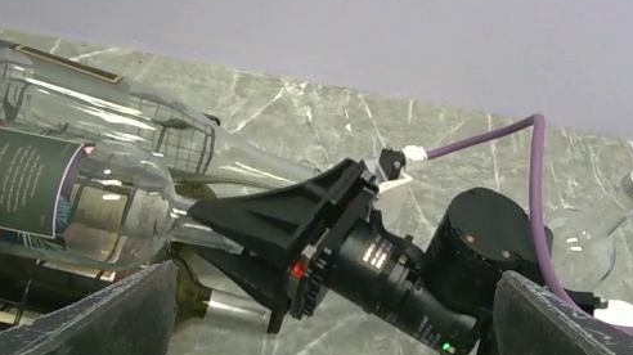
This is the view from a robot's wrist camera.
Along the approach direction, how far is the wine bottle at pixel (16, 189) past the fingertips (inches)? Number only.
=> 5.9
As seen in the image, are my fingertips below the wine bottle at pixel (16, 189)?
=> yes
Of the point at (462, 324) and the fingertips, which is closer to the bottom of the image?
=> the point at (462, 324)
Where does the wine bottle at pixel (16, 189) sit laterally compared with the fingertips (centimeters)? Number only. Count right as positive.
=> -21.3
